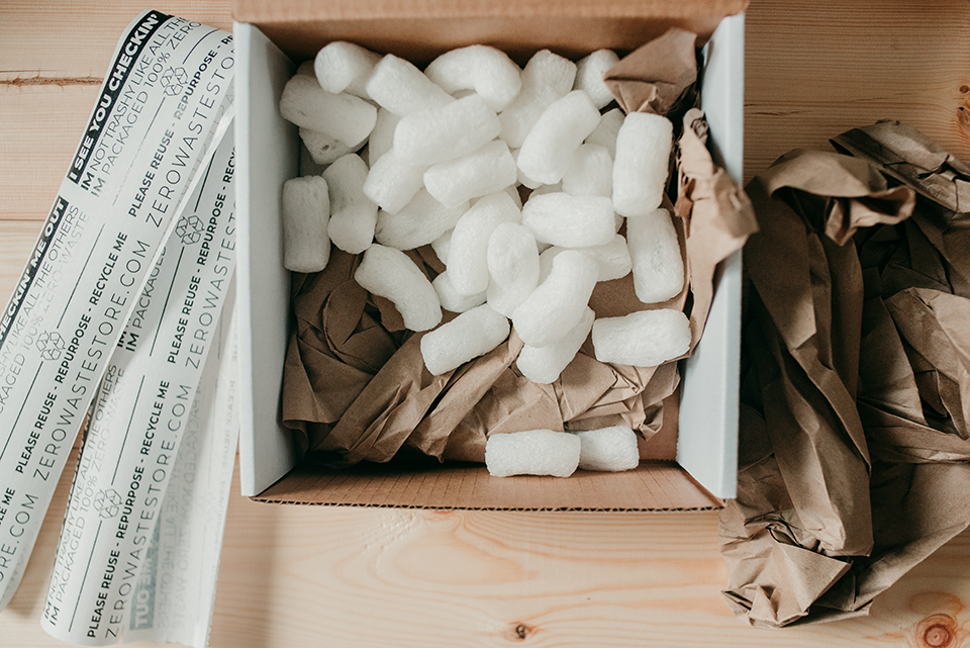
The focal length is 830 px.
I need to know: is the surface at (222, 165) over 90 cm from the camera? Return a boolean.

False

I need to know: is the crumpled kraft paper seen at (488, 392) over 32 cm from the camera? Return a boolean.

True

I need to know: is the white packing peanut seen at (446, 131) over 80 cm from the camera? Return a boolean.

False

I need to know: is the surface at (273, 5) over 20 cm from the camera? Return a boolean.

True

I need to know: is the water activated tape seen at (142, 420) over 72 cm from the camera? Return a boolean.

False

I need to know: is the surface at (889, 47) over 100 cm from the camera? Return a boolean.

False

